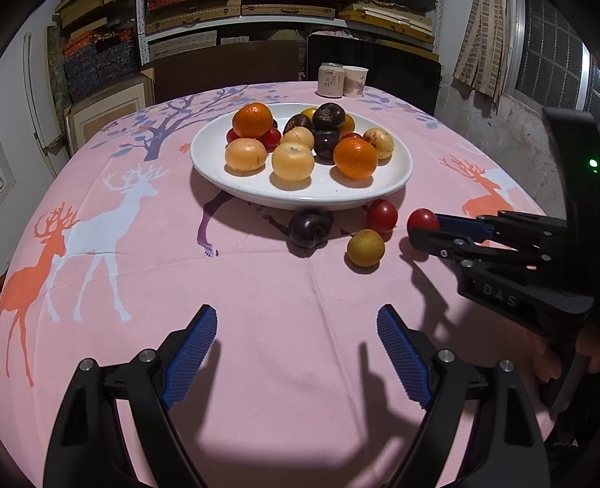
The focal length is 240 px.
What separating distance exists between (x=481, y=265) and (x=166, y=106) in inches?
26.71

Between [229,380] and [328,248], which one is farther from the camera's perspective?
[328,248]

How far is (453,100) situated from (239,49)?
1470 millimetres

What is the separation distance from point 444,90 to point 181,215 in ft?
6.38

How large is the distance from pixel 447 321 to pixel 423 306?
24 millimetres

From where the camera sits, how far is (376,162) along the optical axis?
0.22 m

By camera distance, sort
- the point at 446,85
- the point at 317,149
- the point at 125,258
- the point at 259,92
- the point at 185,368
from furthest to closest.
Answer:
the point at 446,85 → the point at 259,92 → the point at 317,149 → the point at 125,258 → the point at 185,368

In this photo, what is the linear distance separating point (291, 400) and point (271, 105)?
0.37 m

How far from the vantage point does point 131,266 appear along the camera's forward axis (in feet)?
0.53

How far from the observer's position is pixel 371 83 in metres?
1.15

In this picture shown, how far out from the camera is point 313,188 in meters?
0.23

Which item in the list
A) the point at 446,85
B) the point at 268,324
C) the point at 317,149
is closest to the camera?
the point at 268,324

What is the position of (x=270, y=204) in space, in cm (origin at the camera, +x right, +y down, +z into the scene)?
(-2.3, -3.1, 18.3)

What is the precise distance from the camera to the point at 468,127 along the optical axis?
1.19m

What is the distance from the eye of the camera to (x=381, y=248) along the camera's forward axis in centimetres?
16.7

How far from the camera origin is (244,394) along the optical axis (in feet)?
0.37

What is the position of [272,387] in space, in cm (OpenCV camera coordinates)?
(-1.5, 8.2, 11.6)

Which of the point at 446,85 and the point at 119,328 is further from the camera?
the point at 446,85

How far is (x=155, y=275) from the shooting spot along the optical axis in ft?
0.52

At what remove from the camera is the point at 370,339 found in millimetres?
139

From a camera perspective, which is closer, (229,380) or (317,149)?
(229,380)

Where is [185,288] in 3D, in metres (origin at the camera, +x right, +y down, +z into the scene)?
(-0.083, 0.032, 0.154)

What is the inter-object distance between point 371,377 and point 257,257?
0.386 ft
